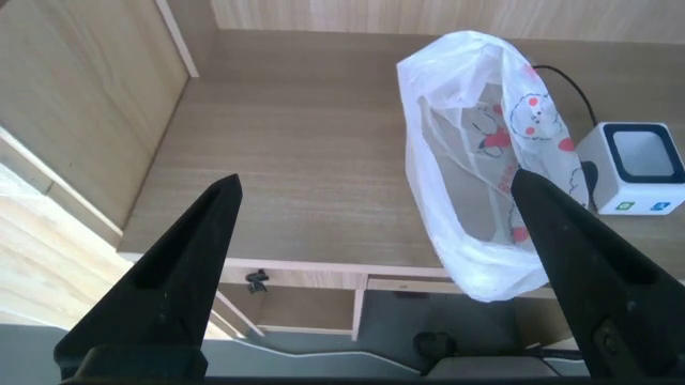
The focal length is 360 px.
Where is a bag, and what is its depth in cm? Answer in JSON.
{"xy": [482, 160], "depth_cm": 51.8}
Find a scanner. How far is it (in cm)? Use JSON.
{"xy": [639, 166], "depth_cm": 44.6}
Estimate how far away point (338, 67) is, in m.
0.630
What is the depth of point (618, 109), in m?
0.579
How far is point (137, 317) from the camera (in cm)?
7.4
